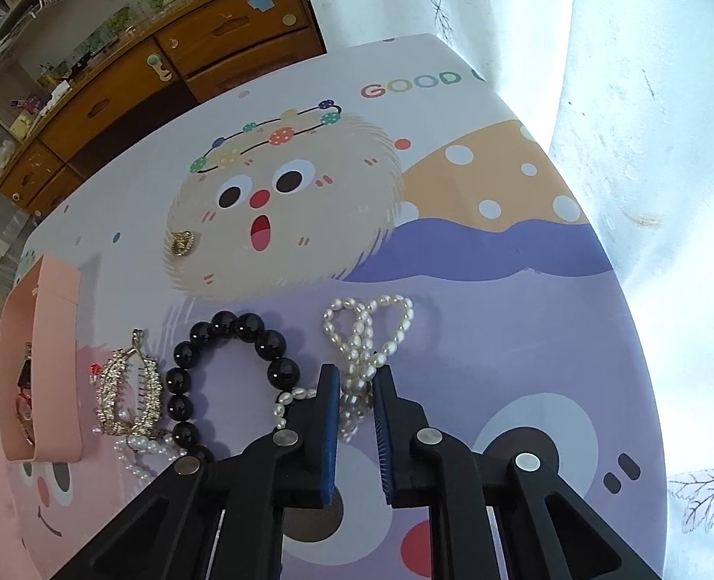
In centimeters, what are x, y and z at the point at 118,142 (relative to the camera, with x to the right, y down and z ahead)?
(-70.1, -44.2, 67.5)

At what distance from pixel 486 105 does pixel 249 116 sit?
0.198m

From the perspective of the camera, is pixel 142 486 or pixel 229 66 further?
pixel 229 66

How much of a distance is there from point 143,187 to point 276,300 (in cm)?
20.6

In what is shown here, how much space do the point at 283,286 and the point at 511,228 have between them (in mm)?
129

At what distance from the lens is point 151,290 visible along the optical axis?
0.194 meters

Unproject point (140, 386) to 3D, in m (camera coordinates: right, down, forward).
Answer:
(-0.143, 0.063, 0.169)

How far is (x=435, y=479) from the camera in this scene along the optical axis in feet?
0.197

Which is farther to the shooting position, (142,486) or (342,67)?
(342,67)

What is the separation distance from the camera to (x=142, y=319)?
0.613ft

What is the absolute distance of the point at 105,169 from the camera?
0.951 feet

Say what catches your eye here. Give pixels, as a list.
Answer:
- looped white pearl bracelet [365,319]

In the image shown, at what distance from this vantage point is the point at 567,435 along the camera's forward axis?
11.5 centimetres

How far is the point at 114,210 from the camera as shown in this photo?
0.247 metres

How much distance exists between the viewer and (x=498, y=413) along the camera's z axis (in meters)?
0.127

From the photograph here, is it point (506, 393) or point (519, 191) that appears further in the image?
point (519, 191)

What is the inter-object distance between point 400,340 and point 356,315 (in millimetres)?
24

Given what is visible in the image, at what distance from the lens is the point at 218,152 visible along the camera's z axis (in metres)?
0.233
